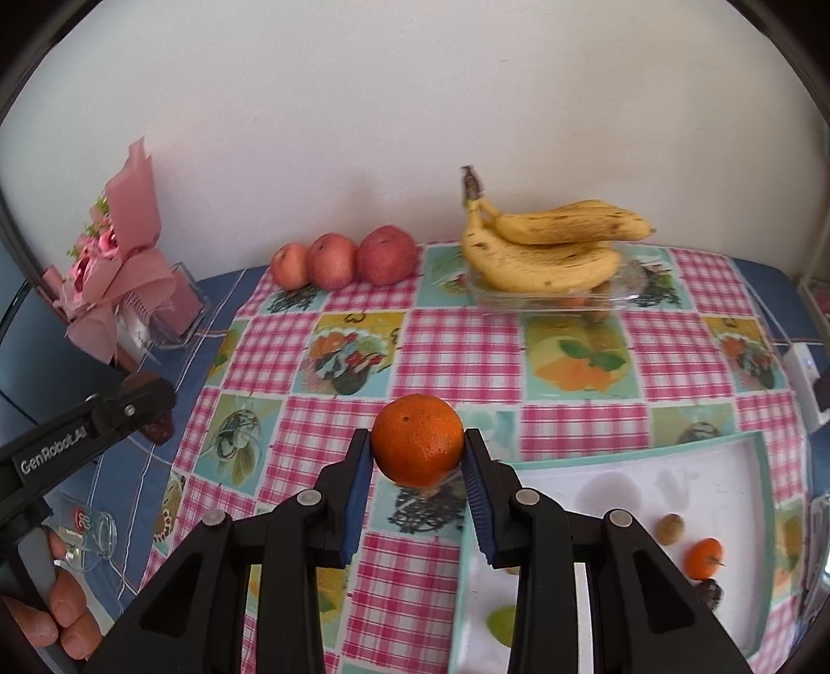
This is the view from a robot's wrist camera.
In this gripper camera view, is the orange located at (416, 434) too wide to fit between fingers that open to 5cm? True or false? false
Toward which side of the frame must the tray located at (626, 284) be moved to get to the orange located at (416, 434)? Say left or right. left
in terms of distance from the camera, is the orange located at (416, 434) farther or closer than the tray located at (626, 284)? closer
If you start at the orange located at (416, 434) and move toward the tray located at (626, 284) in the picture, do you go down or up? up
